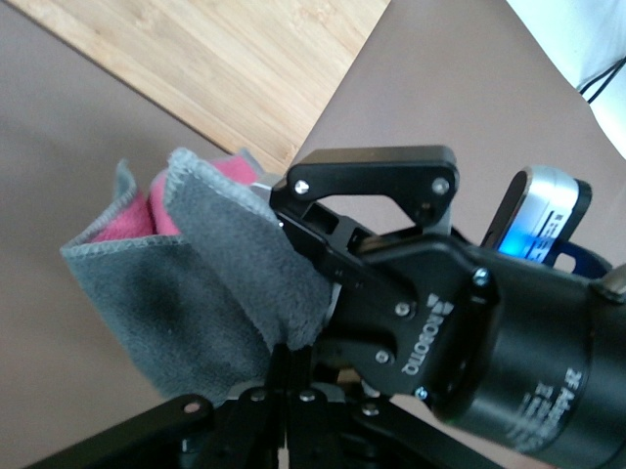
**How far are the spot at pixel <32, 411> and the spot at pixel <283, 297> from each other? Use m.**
0.331 m

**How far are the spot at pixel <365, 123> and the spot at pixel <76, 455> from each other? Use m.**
0.396 m

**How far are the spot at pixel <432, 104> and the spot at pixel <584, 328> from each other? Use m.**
0.389 m

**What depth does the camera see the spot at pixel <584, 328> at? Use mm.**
126 mm

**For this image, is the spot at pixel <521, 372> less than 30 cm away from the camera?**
yes

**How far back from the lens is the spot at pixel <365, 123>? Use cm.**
42.5 cm

